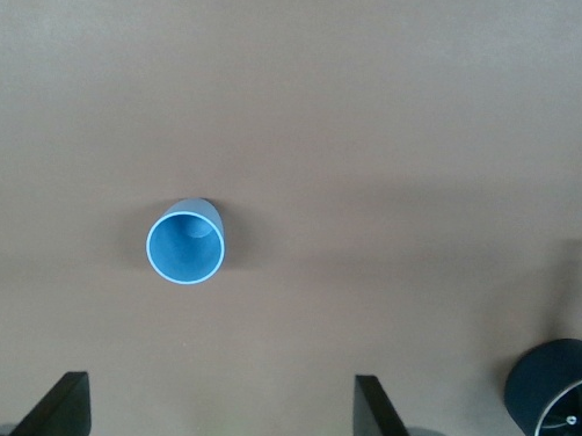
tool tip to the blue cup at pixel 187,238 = 38.9 cm.
